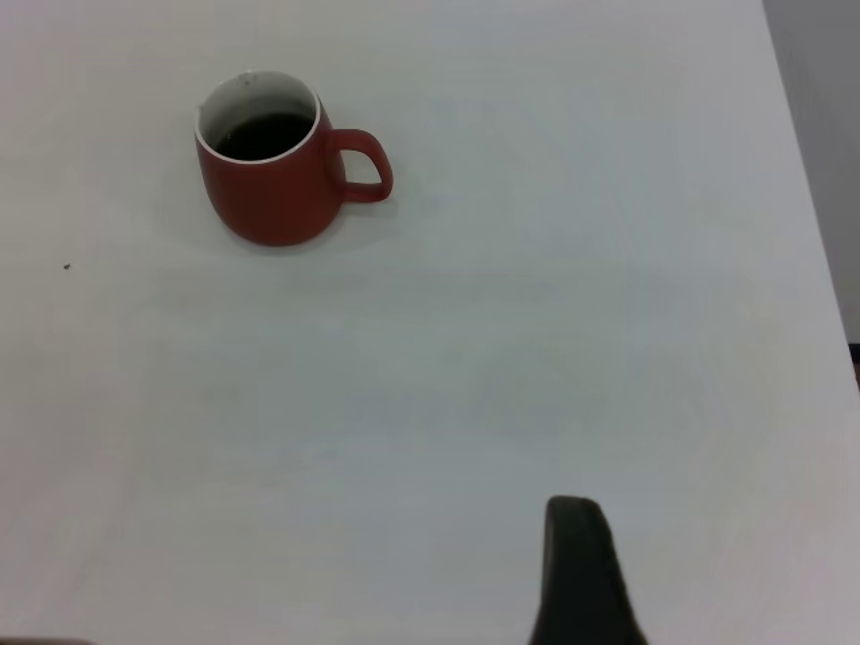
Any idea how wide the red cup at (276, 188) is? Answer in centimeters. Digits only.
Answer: 9.4
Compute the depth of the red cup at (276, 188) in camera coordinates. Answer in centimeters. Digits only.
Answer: 51.5
